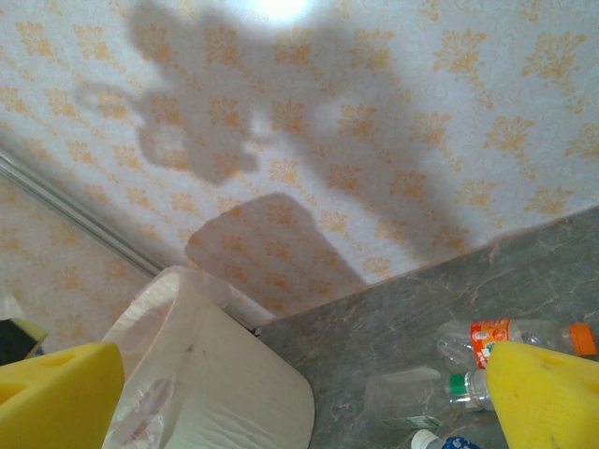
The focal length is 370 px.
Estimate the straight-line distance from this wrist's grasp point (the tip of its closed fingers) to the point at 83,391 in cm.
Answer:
5.0

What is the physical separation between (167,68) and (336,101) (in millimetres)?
237

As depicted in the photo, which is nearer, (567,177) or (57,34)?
(567,177)

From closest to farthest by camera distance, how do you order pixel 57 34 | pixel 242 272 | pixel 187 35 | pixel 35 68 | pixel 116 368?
1. pixel 116 368
2. pixel 187 35
3. pixel 57 34
4. pixel 35 68
5. pixel 242 272

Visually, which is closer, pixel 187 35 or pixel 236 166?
pixel 187 35

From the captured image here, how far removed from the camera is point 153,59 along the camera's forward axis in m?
0.49

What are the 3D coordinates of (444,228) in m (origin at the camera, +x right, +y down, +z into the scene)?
(0.220, 0.011, 0.571)

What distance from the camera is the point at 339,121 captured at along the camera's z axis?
19.36 inches

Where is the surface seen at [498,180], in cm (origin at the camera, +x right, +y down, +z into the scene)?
(26.5, -5.6, 49.4)

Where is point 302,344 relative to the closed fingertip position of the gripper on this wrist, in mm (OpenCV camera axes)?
(-1, 209, 630)

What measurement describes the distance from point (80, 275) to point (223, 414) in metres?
0.44

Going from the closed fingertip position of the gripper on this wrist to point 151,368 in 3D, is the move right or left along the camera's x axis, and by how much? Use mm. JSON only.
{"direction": "left", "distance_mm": 175}

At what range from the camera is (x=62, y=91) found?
564 mm

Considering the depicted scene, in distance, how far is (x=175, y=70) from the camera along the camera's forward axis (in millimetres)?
495

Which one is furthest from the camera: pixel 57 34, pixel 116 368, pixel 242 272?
pixel 242 272

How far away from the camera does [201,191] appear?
0.64 m

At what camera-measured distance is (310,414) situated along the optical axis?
57.5 centimetres

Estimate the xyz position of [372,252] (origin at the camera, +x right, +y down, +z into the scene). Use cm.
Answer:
(12.1, 5.4, 64.6)

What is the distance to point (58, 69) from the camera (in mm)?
538

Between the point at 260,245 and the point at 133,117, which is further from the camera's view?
the point at 260,245

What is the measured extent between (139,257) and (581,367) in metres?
0.83

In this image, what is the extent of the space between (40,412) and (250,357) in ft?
1.62

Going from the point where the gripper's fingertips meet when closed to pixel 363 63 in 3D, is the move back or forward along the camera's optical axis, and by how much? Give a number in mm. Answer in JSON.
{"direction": "forward", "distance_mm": 339}

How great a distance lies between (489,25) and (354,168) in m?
0.24

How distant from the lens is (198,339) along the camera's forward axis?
0.47m

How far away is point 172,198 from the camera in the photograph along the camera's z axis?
0.68m

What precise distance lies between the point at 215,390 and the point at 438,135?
43.6 centimetres
